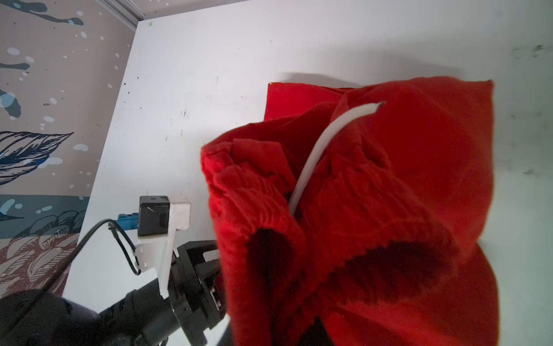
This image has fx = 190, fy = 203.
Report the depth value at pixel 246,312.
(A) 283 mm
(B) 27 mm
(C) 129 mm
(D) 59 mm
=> (D)
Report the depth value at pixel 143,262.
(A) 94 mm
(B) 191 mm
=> (B)
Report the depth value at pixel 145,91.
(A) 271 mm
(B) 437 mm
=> (B)
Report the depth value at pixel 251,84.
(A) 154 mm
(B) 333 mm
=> (B)
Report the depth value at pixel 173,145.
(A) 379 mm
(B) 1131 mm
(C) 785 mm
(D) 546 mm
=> (A)
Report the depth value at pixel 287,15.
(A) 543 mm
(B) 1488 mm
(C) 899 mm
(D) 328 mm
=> (D)
